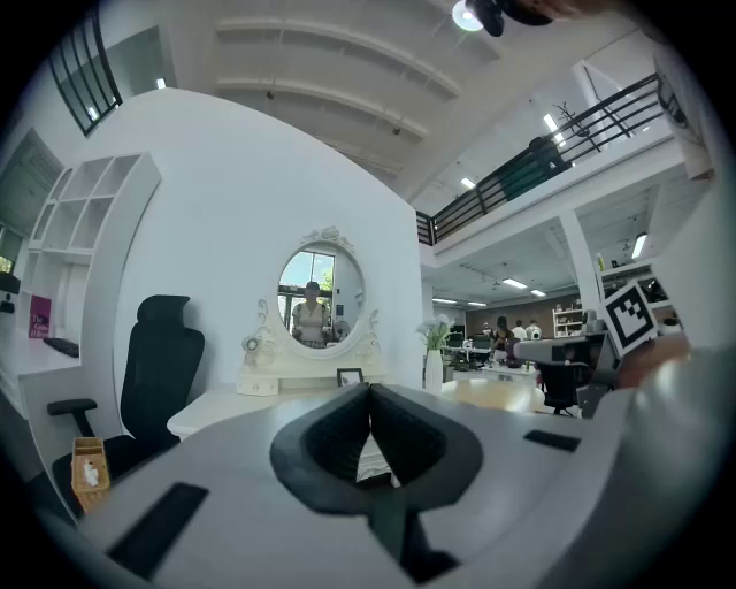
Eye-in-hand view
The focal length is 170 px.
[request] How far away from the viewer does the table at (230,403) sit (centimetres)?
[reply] 45.7 cm
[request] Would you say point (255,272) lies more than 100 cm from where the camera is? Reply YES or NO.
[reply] NO
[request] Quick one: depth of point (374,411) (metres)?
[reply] 0.096 m
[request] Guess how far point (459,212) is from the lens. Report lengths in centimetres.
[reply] 323.0 cm
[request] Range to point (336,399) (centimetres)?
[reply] 8.3 cm
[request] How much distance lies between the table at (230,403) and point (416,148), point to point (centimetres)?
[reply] 670.8 cm
